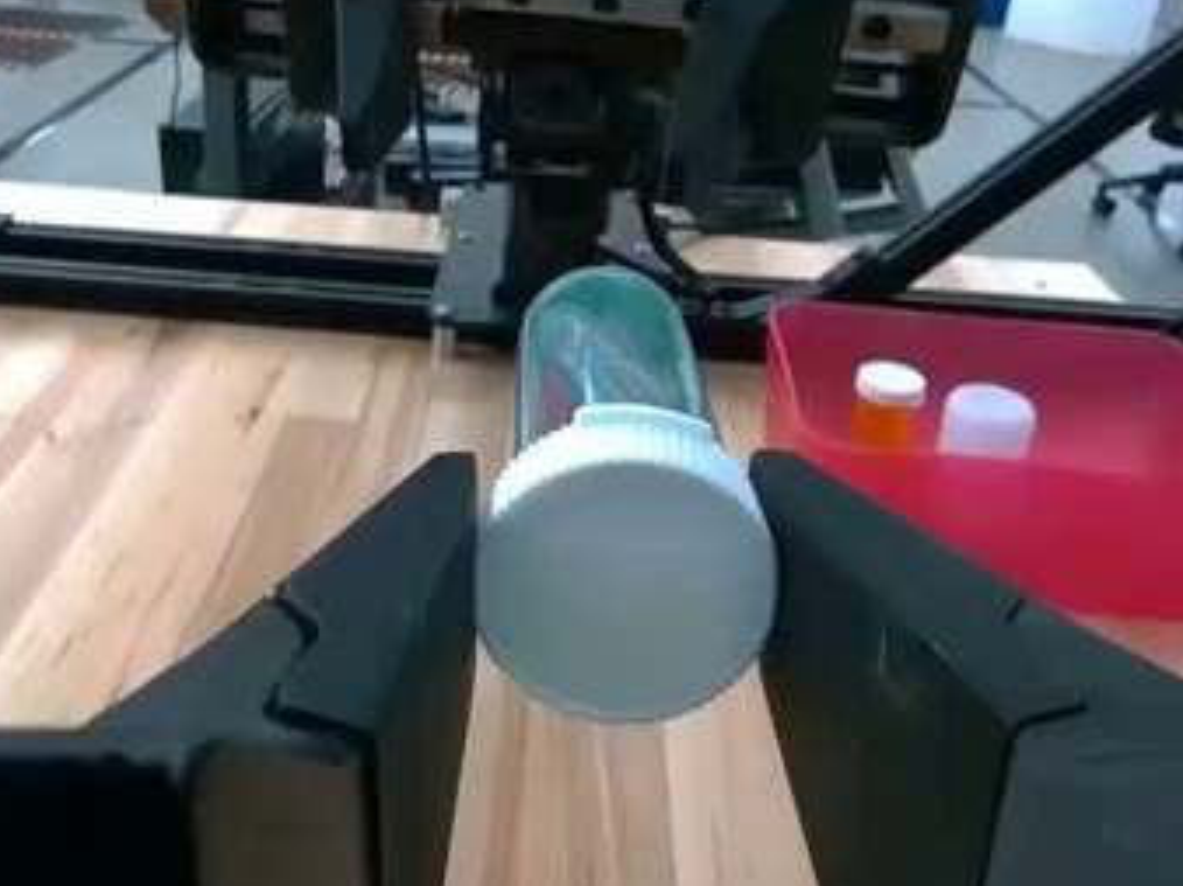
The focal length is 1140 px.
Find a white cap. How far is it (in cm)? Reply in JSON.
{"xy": [628, 565], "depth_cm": 9.3}
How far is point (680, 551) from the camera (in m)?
0.093
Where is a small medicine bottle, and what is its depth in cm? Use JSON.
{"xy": [890, 386], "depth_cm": 45.9}
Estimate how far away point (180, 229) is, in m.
0.700
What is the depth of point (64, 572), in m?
0.426
